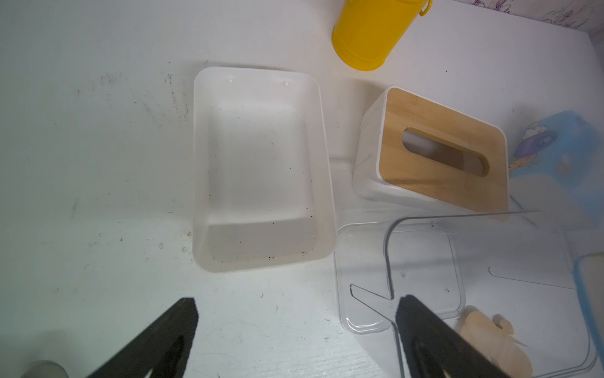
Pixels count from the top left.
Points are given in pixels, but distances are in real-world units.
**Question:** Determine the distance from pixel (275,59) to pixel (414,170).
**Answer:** 22.6 cm

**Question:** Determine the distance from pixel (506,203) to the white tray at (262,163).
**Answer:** 29.3 cm

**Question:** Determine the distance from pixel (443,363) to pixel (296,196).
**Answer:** 19.8 cm

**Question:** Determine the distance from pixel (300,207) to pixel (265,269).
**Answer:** 7.6 cm

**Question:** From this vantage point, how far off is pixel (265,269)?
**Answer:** 23.1 cm

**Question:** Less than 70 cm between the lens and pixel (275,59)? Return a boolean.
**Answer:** true

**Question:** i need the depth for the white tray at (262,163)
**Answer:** 25.5 cm

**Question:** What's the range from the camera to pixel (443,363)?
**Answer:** 6.7 cm

